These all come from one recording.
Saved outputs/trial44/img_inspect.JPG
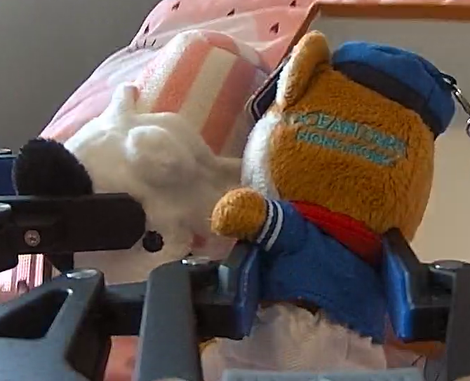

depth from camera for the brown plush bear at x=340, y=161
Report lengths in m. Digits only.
0.126
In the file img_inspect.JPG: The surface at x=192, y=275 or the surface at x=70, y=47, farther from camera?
surface at x=70, y=47
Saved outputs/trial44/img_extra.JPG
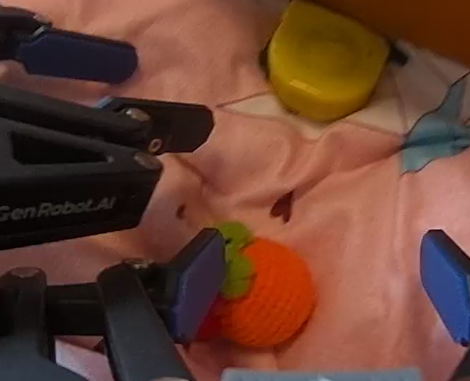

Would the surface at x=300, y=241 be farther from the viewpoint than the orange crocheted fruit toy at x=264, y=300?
yes
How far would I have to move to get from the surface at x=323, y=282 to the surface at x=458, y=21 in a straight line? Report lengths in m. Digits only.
0.118
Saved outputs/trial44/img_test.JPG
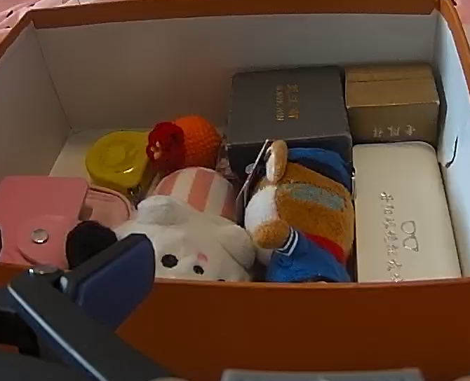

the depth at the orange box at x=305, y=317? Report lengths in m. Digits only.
0.181
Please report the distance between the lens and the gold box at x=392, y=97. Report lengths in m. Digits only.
0.312
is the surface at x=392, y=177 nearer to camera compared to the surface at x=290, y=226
no
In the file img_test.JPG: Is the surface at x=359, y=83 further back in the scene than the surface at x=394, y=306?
yes
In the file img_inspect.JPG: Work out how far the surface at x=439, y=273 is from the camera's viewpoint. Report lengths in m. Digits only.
0.094
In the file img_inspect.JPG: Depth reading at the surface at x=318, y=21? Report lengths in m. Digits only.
0.405
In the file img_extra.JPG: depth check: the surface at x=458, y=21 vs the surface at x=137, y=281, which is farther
surface at x=458, y=21
